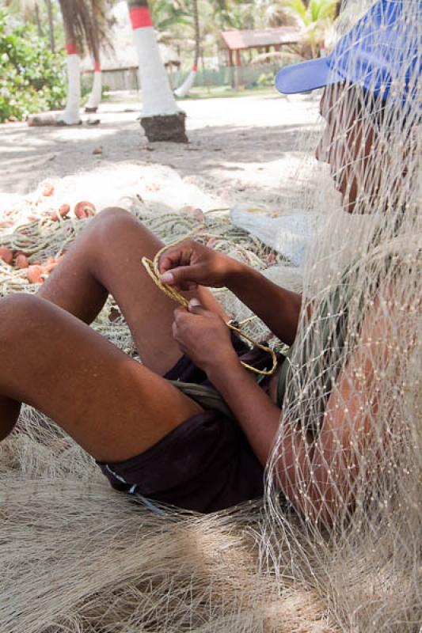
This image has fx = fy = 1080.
how wide the dark purple shorts at x=196, y=454 is? Roughly is fine. Spell it out.
Answer:
thirty-five centimetres
